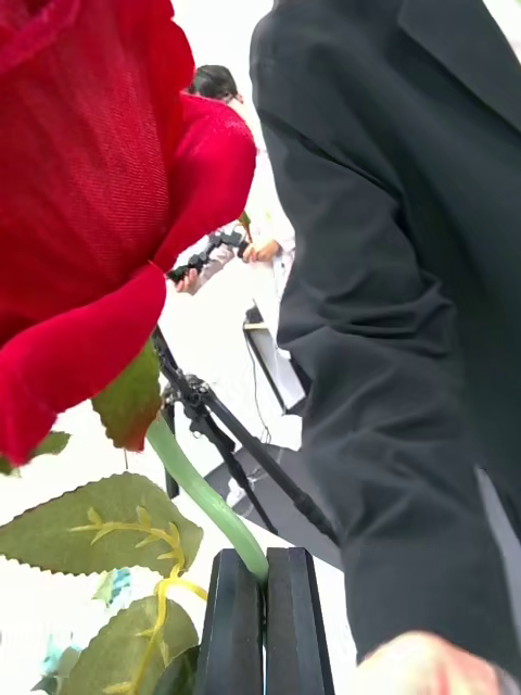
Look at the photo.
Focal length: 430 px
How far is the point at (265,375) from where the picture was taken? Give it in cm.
276.5 cm
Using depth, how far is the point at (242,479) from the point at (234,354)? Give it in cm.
108.8 cm
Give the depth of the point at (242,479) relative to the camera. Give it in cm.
160.1 cm
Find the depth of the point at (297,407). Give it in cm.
294.2 cm
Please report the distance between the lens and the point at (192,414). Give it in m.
1.118 m
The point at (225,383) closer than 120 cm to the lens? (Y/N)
N
